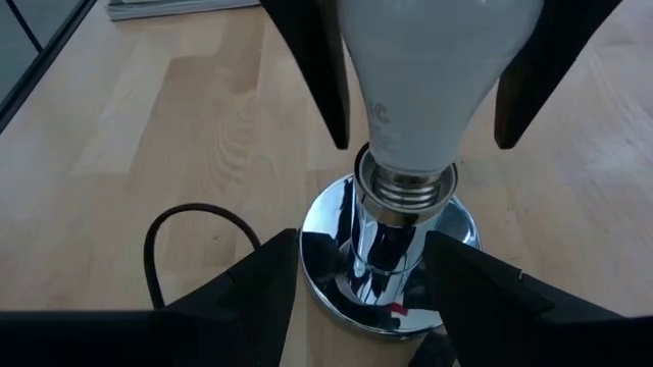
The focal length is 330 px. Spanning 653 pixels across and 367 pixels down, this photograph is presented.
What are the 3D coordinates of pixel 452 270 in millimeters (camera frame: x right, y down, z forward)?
(32, 22, 85)

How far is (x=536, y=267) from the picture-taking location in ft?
0.596

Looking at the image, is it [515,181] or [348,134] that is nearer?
[348,134]

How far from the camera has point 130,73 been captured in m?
0.308

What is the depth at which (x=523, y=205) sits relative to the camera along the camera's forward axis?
0.206 metres

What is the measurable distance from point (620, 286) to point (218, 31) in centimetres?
38.5

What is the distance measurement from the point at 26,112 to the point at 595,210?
0.438 metres

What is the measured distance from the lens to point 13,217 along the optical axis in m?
0.217

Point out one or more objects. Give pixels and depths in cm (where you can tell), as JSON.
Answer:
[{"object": "chrome socket", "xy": [393, 270], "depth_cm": 16.5}, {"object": "lightbulb", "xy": [434, 70]}]

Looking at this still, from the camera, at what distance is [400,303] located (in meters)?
0.165

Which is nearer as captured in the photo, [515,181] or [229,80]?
[515,181]

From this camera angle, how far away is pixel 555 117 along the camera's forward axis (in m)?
0.251

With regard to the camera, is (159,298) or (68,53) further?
(68,53)

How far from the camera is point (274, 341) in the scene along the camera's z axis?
0.080 metres

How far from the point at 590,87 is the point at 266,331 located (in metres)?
0.324

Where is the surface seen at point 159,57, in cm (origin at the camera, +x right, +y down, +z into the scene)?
(-16.4, -12.5, 32.2)

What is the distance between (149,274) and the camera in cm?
18.9

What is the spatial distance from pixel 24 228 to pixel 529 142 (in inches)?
13.64
